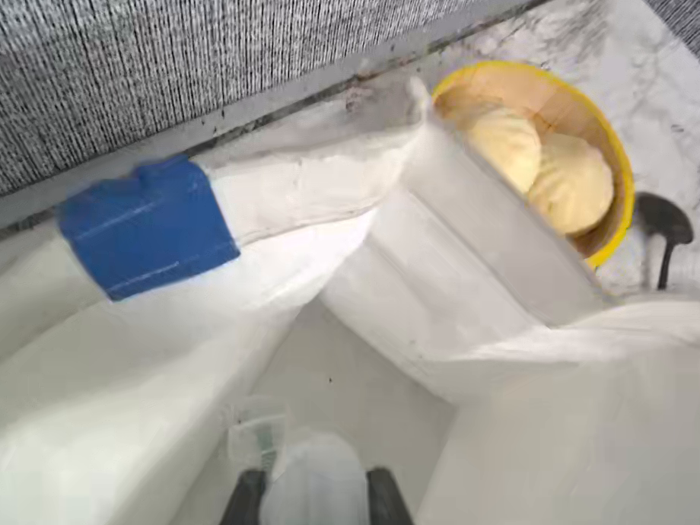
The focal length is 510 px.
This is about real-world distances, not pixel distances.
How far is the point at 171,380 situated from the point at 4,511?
0.225ft

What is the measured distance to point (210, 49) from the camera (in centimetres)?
35.2

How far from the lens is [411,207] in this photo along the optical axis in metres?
0.166

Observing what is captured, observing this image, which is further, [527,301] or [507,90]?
[507,90]

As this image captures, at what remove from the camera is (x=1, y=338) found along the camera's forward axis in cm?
12.4

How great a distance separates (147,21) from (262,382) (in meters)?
0.227

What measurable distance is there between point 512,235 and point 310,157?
59mm

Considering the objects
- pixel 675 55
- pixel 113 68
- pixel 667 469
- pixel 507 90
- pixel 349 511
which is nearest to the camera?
pixel 349 511

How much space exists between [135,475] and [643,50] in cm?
57.1

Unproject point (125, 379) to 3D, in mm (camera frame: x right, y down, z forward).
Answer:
(-82, 39, 183)

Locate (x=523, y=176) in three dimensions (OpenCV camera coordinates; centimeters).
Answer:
(11.6, -5.6, 35.6)

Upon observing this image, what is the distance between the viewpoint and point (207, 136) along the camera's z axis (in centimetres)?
40.2

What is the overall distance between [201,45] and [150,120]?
0.231ft

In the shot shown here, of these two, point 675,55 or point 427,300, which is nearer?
point 427,300

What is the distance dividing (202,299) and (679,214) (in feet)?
1.450

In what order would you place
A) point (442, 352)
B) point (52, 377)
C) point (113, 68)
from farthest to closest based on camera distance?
1. point (113, 68)
2. point (442, 352)
3. point (52, 377)

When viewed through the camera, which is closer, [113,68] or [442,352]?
[442,352]

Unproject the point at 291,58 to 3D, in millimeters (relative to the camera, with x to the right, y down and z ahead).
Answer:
(-50, -163, 415)

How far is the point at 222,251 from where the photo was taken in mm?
148

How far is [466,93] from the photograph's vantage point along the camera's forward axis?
1.302ft

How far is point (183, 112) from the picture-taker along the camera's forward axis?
0.389 meters

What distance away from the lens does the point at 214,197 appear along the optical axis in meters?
0.133

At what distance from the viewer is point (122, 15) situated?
286 mm
